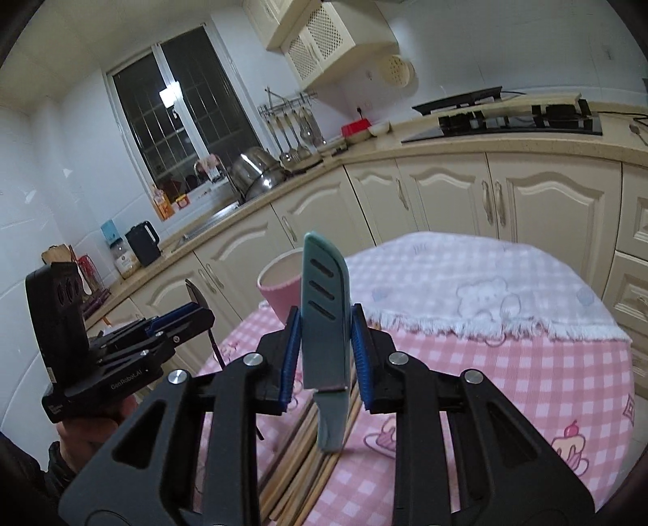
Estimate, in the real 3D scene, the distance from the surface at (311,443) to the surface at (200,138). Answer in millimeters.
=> About 1832 millimeters.
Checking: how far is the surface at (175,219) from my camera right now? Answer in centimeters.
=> About 147.9 centimeters.
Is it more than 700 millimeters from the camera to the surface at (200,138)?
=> Yes.
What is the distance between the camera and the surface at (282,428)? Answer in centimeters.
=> About 21.3 centimeters.
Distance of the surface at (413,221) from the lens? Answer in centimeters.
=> About 103.5 centimeters.
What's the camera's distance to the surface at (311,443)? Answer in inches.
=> About 7.2 inches.
